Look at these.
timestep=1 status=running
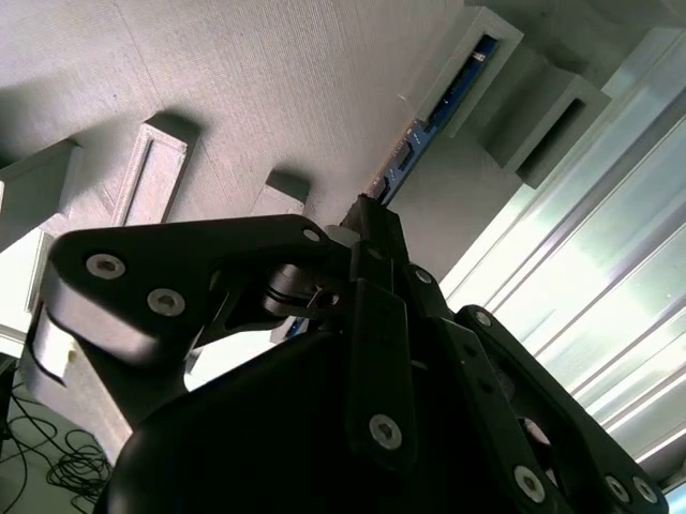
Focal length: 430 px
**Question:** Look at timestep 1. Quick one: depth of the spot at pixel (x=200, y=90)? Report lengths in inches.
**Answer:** Maybe 6.0 in.

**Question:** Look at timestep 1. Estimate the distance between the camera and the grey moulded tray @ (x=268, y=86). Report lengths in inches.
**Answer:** Looks like 5.9 in.

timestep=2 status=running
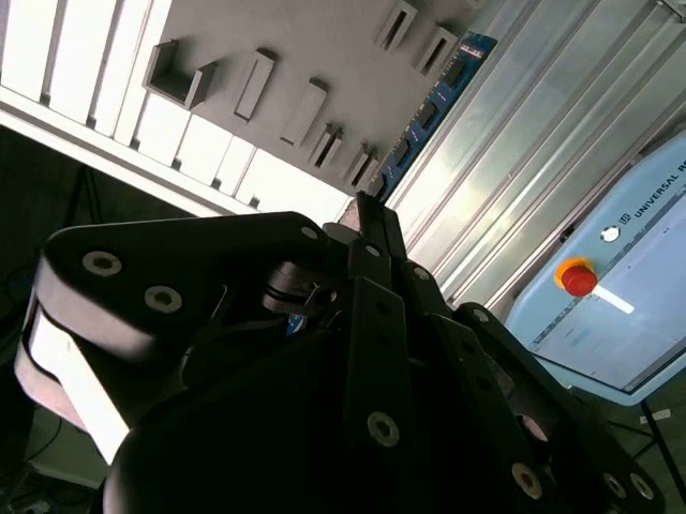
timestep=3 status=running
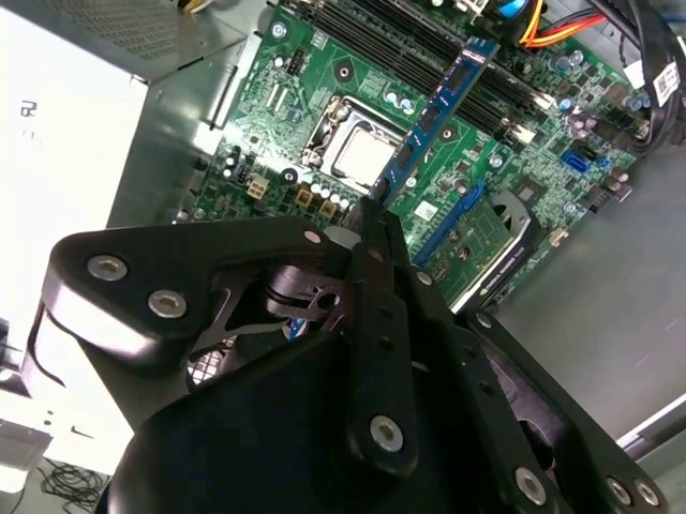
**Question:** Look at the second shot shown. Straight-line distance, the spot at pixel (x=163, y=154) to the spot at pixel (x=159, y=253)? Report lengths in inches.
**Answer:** Somewhere around 13.8 in.

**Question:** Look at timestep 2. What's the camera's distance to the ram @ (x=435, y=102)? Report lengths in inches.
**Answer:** That's 6.2 in.

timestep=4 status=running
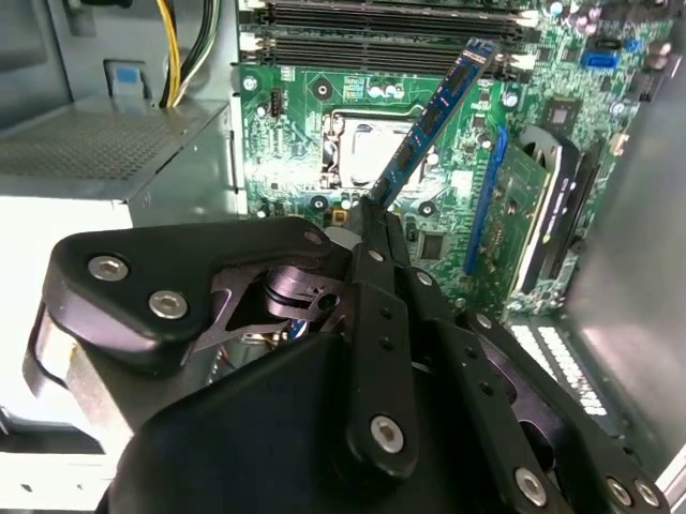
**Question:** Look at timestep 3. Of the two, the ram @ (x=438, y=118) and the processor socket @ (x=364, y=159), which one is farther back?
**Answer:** That's the processor socket.

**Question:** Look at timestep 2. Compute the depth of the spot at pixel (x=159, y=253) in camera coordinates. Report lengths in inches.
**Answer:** Depth: 3.2 in.

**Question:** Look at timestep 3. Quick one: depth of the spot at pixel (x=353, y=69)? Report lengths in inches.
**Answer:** Around 9.8 in.

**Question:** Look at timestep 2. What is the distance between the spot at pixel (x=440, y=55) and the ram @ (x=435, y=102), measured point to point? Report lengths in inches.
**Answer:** Straight line: 7.7 in.

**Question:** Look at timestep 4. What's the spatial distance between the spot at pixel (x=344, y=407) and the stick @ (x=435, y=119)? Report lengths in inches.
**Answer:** Around 5.0 in.

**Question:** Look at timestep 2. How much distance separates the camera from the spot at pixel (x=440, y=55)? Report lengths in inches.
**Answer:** Looks like 12.6 in.

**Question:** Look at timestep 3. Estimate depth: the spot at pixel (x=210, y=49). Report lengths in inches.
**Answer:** 7.3 in.

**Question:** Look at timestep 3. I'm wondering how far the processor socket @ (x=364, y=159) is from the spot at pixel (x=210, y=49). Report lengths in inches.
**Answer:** Roughly 4.6 in in a straight line.

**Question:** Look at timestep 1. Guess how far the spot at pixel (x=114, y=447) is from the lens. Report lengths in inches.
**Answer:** The depth is 2.6 in.

